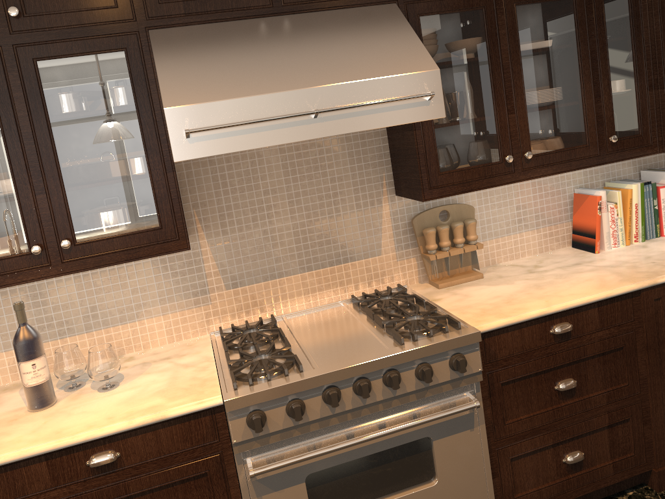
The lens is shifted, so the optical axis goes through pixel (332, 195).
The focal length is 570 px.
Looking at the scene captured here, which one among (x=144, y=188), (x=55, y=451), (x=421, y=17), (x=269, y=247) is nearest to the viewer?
(x=55, y=451)

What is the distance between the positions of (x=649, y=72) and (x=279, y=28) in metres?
1.69

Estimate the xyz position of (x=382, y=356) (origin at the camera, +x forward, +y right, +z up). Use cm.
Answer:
(194, 17, -54)

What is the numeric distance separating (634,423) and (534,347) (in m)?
0.60

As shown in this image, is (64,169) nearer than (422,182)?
Yes

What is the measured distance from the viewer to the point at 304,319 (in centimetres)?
244

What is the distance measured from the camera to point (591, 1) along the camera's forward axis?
8.05 feet

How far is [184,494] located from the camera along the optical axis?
1.87m

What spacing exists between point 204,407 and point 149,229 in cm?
64

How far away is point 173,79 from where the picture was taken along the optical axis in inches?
72.1

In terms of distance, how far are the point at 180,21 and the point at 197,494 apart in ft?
5.25

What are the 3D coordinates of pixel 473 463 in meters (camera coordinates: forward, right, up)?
(2.13, 0.52, -0.99)

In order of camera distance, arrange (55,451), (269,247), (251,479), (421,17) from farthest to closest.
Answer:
1. (269,247)
2. (421,17)
3. (251,479)
4. (55,451)

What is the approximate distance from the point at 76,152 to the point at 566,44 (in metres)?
2.00

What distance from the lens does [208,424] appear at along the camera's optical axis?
1862 millimetres

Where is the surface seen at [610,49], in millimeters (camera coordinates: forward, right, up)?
(2509, 1215, 637)

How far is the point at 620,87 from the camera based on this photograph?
254 centimetres

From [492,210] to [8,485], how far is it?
218 cm

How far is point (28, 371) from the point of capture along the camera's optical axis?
192 cm

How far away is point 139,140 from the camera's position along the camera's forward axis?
202 cm

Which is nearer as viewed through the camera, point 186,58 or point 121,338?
point 186,58

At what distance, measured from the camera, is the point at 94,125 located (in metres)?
1.98

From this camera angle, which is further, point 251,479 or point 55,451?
point 251,479
